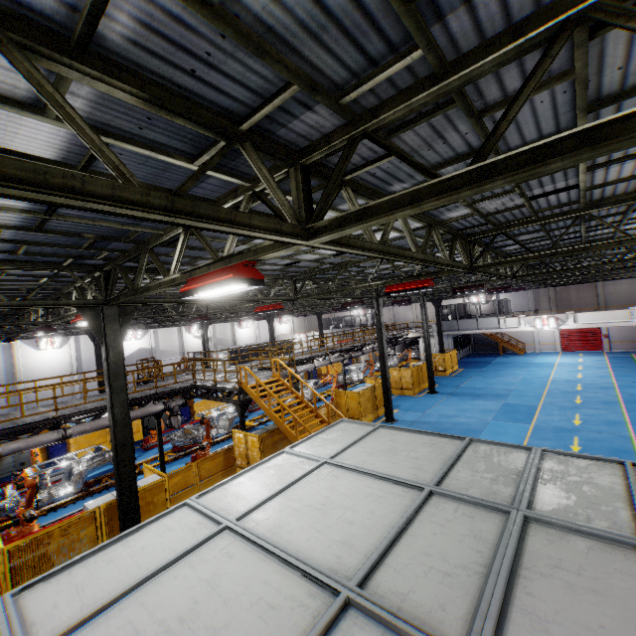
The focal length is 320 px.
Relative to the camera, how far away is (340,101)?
310cm

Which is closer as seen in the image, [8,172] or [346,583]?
[8,172]

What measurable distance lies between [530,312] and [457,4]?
153 feet

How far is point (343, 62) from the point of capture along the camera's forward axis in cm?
271

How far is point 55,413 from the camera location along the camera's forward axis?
13.5 meters

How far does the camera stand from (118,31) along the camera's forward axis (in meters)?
2.24

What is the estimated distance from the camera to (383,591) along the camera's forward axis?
290cm

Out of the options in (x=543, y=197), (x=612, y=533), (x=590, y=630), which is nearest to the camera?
(x=590, y=630)

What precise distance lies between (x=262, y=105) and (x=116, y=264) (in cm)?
707

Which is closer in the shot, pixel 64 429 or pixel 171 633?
pixel 171 633

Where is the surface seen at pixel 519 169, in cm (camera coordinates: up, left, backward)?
(120, -163, -257)

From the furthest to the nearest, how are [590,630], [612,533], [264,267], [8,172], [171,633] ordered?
[264,267], [612,533], [171,633], [590,630], [8,172]

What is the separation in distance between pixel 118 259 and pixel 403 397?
22.8 m

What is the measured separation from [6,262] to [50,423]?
8.51 metres

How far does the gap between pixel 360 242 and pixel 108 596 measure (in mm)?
5180

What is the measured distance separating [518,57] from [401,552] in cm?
475

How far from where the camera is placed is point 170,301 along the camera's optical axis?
1032 centimetres

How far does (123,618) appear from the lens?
2.91 metres

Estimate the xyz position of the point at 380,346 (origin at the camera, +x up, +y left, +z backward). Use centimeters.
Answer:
(-182, -400, -2048)

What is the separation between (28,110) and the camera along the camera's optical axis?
2.81 metres

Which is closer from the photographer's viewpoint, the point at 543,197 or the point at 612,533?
the point at 612,533

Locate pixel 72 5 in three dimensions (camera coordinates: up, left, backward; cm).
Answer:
(200, 157, -203)

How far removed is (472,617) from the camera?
258 cm
